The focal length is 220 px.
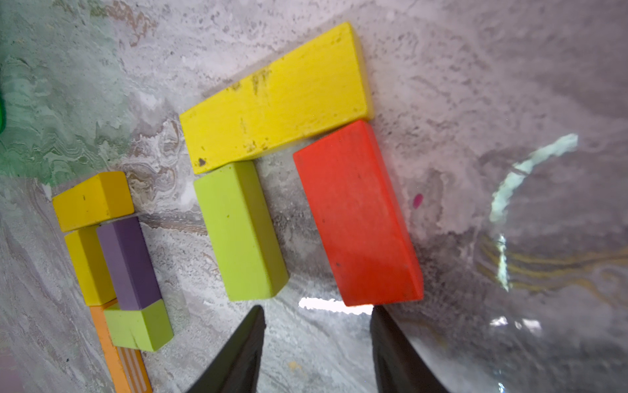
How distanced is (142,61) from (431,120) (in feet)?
0.544

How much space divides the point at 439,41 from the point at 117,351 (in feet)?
0.947

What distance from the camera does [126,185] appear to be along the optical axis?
162 millimetres

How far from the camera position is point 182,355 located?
17.2 centimetres

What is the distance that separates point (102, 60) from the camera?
0.152 meters

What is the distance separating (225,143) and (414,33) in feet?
0.272

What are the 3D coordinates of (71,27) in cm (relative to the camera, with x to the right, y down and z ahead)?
(-17.7, -11.5, 16.1)

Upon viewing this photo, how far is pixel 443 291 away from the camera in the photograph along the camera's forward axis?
85 mm

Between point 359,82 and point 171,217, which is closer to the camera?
point 359,82

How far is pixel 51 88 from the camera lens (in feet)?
0.618

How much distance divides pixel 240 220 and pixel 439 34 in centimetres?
10.0

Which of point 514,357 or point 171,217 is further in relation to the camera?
point 171,217

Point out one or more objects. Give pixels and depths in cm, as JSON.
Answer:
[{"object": "lime green block", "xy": [241, 231], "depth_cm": 10.3}, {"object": "long yellow block", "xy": [279, 97], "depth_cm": 8.4}, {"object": "red block", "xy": [358, 218], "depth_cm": 7.8}]

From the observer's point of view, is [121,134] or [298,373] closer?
[298,373]

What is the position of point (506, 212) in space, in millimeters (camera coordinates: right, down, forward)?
(63, 5, 72)

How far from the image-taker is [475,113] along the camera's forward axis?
71 millimetres

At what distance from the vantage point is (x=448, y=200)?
0.079 meters

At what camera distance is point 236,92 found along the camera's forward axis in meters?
0.092
